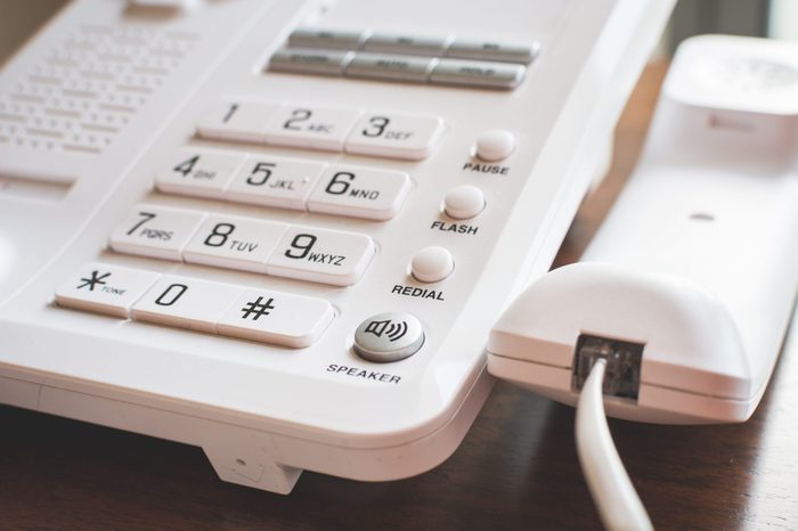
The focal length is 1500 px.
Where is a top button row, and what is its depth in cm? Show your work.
Location: (414, 46)
Opposite edges: (291, 37), (535, 52)
Size in the image = √((535 − 291)² + (52 − 37)²) = 244 px
Physical size ≈ 4.5 cm
Depth = focal length × physical size ÷ size in the image = 1500 × 4.5 ÷ 244 = 27.7 cm
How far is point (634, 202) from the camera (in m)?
0.26
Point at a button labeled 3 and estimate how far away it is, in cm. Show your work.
Location: (396, 136)
Opposite edges: (347, 138), (442, 133)
Size in the image = √((442 − 347)² + (138 − 133)²) = 95 px
Physical size ≈ 1.6 cm
Depth = focal length × physical size ÷ size in the image = 1500 × 1.6 ÷ 95 = 25.3 cm
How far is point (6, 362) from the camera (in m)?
0.23
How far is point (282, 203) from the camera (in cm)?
25.1
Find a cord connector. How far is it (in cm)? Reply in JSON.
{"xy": [616, 365], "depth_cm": 21.4}
